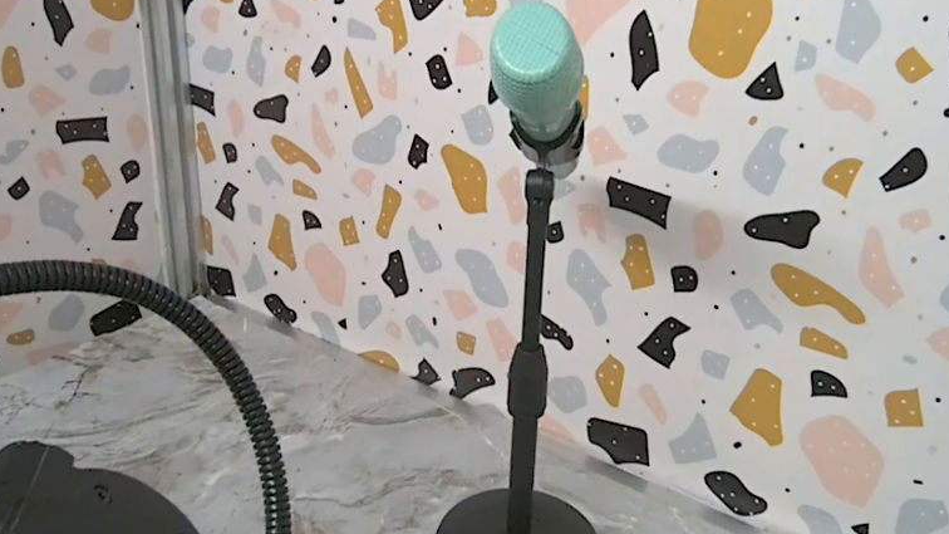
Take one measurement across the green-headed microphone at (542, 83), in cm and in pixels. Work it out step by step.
Actual span: about 4.4 cm
Edges: (494, 87), (585, 81)
Span in pixels = sqrt((585 - 494)^2 + (87 - 81)^2) = 91 px
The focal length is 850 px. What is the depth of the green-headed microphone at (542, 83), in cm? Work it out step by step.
Depth = focal length * actual span / span in pixels = 850 * 4.4 / 91 = 41.1 cm
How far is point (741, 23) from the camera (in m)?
0.57
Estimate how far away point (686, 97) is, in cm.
60.3
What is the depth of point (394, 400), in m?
0.75
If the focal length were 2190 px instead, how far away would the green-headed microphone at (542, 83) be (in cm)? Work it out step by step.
Depth = focal length * actual span / span in pixels = 2190 * 4.4 / 91 = 105.9 cm
